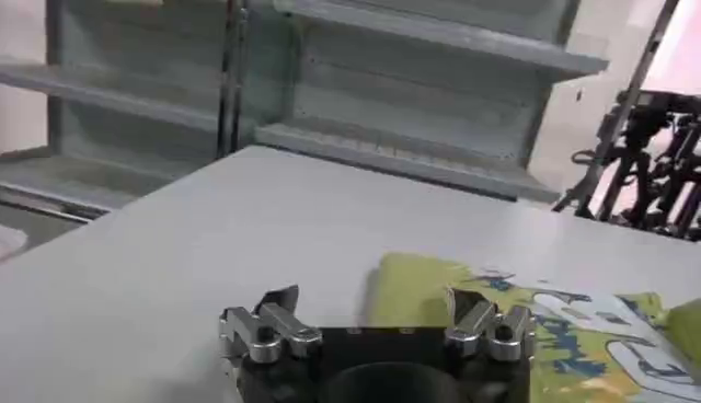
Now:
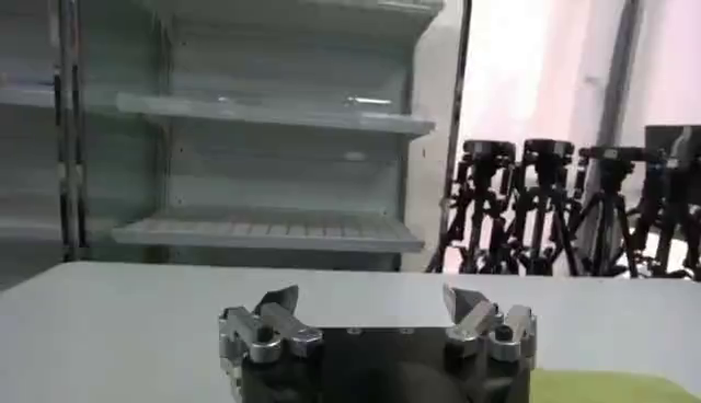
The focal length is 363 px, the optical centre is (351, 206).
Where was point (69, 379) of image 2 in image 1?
[318, 242]
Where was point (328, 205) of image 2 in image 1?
[448, 139]
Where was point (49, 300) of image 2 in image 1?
[258, 174]
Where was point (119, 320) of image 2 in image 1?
[328, 203]
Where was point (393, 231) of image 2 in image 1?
[522, 177]
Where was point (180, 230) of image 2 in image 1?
[313, 138]
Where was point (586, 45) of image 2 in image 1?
out of view
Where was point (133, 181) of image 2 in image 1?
[271, 84]
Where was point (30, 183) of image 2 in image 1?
[177, 75]
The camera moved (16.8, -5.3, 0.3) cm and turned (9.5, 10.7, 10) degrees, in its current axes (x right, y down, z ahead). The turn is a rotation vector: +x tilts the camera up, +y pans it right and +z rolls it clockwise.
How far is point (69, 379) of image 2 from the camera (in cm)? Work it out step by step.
Same point in image 1: (318, 242)
Lens distortion: small
Corrected for the turn = (318, 242) rotated by (-9.5, -10.7, -10) degrees = (258, 318)
Parallax in x = 258 - 69 = 189 px
Pixels from centre = 258 - 351 = -93 px
Depth = (focal length × move right - pixels from centre × move ahead) / parallax = (363 × 16.8 - (-93) × 0.3) / 189 = (6098.4 - (-27.9)) / 189 = 6126.3 / 189 = 32.4 cm
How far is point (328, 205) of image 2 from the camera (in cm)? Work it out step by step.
Same point in image 1: (448, 139)
Lens distortion: small
Corrected for the turn = (448, 139) rotated by (-9.5, -10.7, -10) degrees = (370, 192)
Parallax in x = 370 - 328 = 42 px
Pixels from centre = 370 - 351 = 19 px
Depth = (focal length × move right - pixels from centre × move ahead) / parallax = (363 × 16.8 - 19 × 0.3) / 42 = (6098.4 - 5.7) / 42 = 6092.7 / 42 = 145.1 cm
